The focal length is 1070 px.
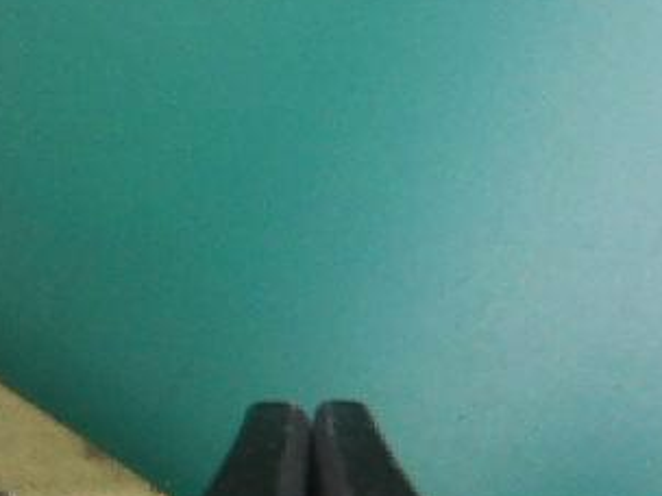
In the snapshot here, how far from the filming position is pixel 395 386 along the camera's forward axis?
29.4cm

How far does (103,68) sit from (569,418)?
0.575 feet

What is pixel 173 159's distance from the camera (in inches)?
12.75

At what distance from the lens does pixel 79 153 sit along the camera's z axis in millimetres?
332

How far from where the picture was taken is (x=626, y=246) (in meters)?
0.285

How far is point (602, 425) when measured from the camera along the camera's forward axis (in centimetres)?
27.8

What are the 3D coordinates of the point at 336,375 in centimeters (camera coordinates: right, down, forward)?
(0.1, 3.5, 29.9)

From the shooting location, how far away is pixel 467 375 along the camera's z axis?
0.290m

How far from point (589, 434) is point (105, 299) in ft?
0.467

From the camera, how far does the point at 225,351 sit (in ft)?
1.010

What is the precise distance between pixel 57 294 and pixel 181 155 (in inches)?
2.22

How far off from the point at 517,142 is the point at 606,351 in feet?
0.202

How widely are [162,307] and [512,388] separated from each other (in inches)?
4.06

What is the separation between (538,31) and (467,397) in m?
0.105

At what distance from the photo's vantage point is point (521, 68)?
0.303 meters

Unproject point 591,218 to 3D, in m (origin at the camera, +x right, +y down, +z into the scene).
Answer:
(0.069, -0.008, 0.289)

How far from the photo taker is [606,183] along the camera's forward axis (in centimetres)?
29.0

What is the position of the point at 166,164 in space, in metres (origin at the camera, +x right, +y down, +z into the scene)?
(-0.050, -0.025, 0.324)
